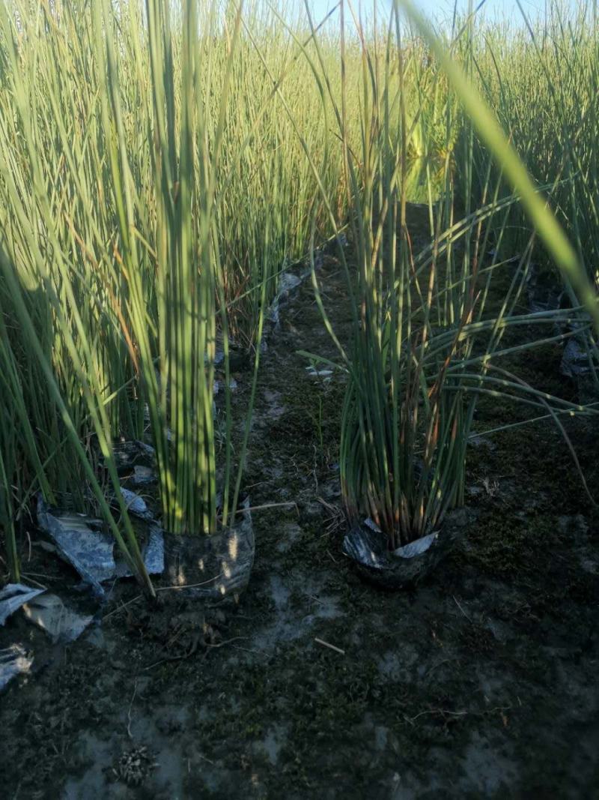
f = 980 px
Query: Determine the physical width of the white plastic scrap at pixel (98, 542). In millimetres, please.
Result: ~145 millimetres.
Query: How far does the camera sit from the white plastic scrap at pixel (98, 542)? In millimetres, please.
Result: ~1349 millimetres.
